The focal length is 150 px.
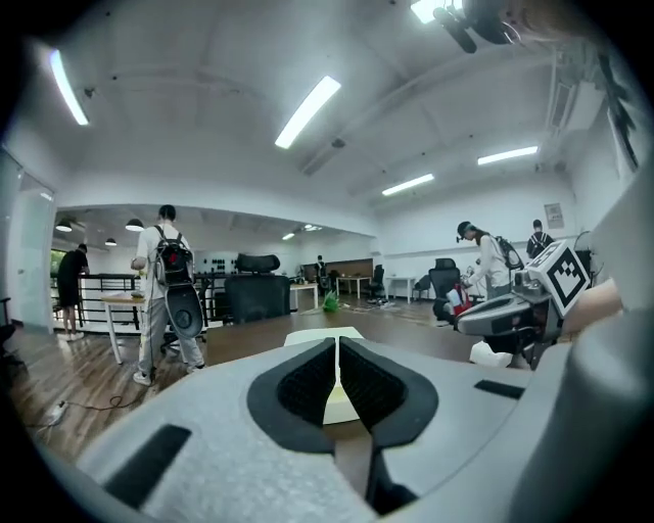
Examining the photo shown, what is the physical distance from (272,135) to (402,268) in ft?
15.567

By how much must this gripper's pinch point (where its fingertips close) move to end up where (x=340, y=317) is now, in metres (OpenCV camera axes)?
(0.041, 0.275, 0.765)

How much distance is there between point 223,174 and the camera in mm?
2298

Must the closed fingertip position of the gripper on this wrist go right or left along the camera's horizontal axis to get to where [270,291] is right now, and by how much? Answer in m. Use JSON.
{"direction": "left", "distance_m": 0.496}

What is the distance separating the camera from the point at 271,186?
9.498 feet

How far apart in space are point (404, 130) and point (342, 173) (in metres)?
1.730

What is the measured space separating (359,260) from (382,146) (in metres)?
3.760

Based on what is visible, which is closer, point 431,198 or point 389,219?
point 431,198

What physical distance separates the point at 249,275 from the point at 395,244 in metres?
4.359

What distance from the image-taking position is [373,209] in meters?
4.904

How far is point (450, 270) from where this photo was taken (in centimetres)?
187.3

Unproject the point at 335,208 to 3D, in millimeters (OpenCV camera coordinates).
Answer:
(85, -1380, 3922)

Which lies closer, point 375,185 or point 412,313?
point 412,313

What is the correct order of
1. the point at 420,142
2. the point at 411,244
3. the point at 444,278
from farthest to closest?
the point at 411,244
the point at 420,142
the point at 444,278

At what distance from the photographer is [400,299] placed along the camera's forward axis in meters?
4.477

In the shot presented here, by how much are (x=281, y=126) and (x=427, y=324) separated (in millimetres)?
4430

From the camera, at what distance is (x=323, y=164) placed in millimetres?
3064

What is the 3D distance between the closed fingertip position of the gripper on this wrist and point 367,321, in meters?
0.748

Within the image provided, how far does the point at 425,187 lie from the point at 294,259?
15.469 feet

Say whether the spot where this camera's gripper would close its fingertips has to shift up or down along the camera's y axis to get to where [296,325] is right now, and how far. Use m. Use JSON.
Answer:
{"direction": "down", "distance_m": 0.277}

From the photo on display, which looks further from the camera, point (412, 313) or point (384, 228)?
point (384, 228)

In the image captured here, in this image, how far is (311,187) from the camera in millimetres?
3489

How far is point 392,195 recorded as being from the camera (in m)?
4.126

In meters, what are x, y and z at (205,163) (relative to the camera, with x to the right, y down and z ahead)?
(-2.319, -1.792, 2.076)

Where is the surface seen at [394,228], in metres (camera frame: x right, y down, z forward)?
(1.932, -1.027, 4.530)

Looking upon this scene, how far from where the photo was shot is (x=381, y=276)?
4.779m

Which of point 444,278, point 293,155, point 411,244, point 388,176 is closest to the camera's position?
point 444,278
